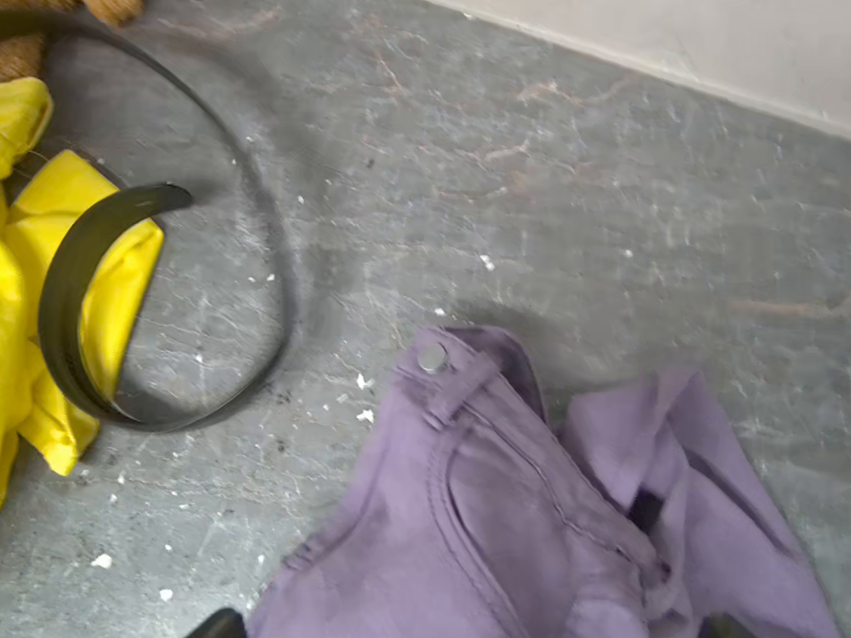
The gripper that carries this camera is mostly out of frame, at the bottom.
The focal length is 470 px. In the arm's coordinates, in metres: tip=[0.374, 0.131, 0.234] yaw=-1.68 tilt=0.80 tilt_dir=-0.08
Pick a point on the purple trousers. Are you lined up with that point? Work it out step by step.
Purple trousers: at (451, 526)
Spot straight below the gripper: (492, 570)
Error right in the picture ≈ -0.022 m
Error up in the picture ≈ 0.024 m
Picture right, in the arm's axes = (cos(yaw), sin(yaw)) = (cos(-1.68), sin(-1.68)) = (-0.109, -0.994)
Picture up, in the arm's axes = (-sin(yaw), cos(yaw)) = (0.994, -0.109)
Move = error right × picture right + error up × picture up = -0.022 × (-0.109, -0.994) + 0.024 × (0.994, -0.109) = (0.026, 0.019) m
Target = tip + move = (0.374, 0.131) + (0.026, 0.019) = (0.400, 0.150) m
Length of the move = √(0.026² + 0.019²) = 0.032 m
Lined up (within 0.02 m)? 0.032 ≥ 0.02, so no
